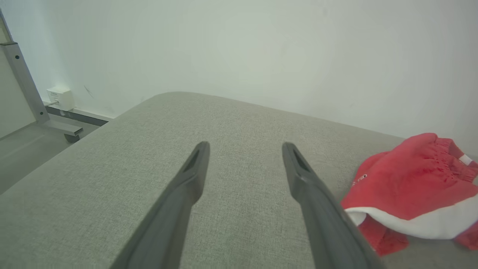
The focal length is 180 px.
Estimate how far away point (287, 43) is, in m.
0.552
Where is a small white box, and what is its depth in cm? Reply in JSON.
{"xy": [60, 98], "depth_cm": 79.7}
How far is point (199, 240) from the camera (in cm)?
18.1
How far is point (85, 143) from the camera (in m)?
0.282
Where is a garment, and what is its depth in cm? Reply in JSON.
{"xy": [414, 186], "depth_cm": 22.9}
